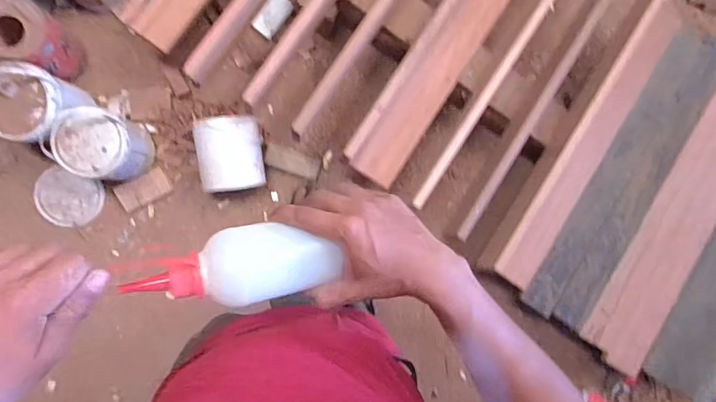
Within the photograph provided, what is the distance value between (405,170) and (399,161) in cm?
27.7

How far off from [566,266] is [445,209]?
440mm

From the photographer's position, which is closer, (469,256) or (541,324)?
(469,256)

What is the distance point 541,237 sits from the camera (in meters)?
1.364

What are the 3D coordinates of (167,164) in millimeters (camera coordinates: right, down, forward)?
(-590, -113, 1461)

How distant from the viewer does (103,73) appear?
149.3cm

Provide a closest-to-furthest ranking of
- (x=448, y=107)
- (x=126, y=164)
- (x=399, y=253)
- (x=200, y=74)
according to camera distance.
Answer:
(x=399, y=253), (x=200, y=74), (x=126, y=164), (x=448, y=107)

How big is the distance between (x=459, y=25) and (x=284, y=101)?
603 millimetres

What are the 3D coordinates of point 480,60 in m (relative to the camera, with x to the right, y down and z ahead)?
(0.371, -0.424, 1.390)

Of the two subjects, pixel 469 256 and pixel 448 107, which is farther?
pixel 448 107

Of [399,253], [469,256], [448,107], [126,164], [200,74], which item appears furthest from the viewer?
[448,107]

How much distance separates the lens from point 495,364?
1.281 ft

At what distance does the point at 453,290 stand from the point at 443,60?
3.475 feet

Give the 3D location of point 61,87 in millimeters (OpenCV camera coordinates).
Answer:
(-795, -304, 1281)

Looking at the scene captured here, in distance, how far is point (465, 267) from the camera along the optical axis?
0.406m

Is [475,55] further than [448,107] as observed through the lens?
No

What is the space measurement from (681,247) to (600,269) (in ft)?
1.014

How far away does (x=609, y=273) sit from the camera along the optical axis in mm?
1434

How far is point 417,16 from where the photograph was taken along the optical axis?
139.0 centimetres

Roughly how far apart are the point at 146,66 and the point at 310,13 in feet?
1.930

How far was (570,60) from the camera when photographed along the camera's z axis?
1.298 metres

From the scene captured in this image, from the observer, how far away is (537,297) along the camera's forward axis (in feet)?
4.531

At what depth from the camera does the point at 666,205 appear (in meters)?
1.477
